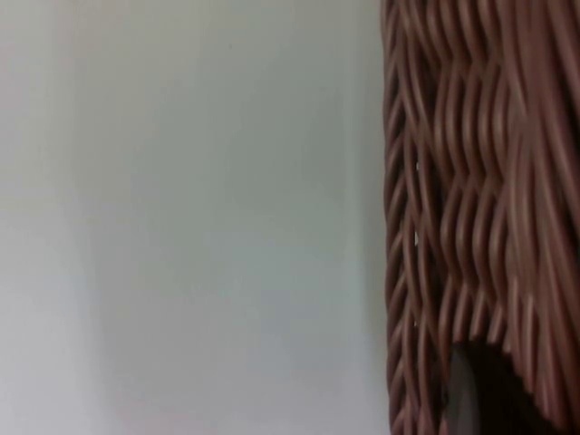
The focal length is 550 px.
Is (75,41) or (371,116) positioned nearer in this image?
(75,41)

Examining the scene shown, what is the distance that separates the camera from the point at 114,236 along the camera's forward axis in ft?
0.752

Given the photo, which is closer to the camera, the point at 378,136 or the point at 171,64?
the point at 171,64

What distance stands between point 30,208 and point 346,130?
5.52 inches

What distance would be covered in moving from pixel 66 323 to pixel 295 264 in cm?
10.2

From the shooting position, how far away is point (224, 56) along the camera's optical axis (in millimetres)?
236

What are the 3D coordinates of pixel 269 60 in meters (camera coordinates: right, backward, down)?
(-0.010, -0.244, -0.073)

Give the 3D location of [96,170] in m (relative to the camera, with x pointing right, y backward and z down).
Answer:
(-0.079, -0.223, -0.023)

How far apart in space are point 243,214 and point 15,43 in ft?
0.359

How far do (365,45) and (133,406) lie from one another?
0.193m

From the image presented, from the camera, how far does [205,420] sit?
25.5cm

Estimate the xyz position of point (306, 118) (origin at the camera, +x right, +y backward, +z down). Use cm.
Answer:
(0.6, -25.4, -5.0)

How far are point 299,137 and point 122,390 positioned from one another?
0.135m

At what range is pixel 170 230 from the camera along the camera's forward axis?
23.7cm

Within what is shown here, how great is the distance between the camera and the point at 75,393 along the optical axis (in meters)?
0.232

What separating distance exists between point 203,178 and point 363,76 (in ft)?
0.297

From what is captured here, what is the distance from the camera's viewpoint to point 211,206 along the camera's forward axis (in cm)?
24.3

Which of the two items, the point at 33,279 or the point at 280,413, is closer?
the point at 33,279

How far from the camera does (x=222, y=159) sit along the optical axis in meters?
0.242

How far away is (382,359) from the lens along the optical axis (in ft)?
0.948

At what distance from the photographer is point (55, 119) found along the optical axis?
215 millimetres
